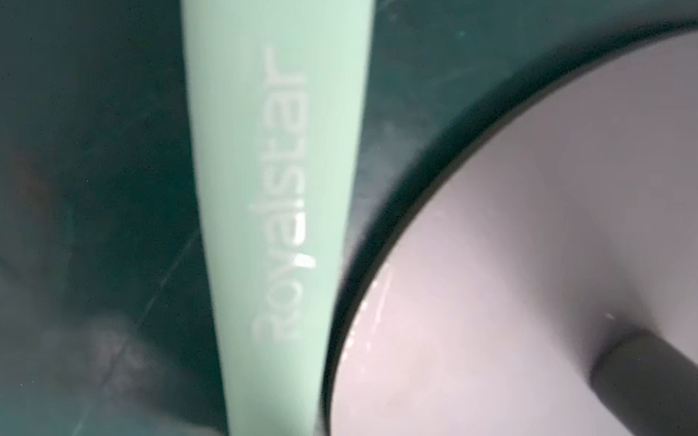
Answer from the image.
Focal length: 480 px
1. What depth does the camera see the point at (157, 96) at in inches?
2.7 inches
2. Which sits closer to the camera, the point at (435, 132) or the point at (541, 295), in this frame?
the point at (435, 132)
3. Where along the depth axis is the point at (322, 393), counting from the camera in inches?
4.1 inches
